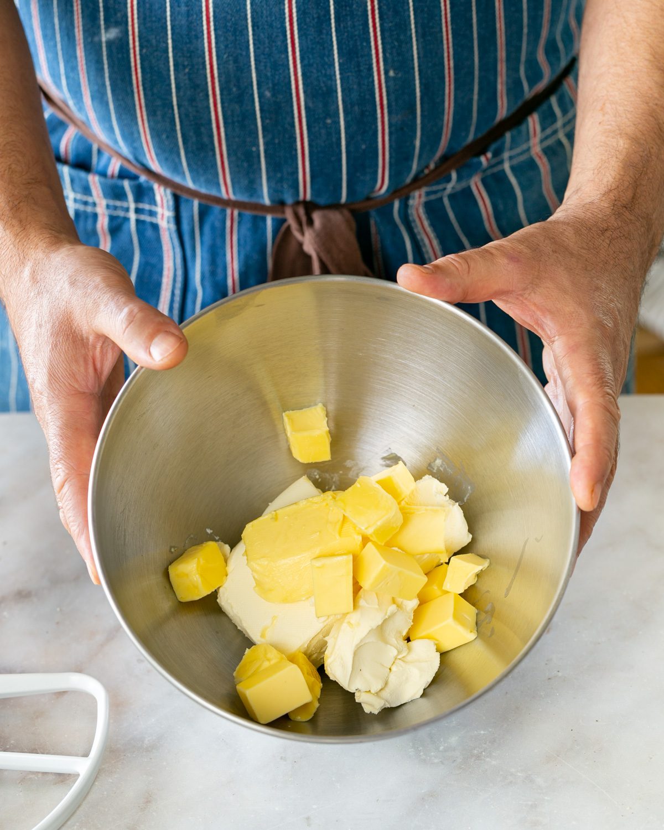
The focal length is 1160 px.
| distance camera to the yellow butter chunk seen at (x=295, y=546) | 0.549 meters |
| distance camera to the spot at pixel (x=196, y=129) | 0.645 meters |
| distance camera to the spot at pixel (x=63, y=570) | 0.626 meters |
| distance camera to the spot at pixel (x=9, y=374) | 0.759 meters |
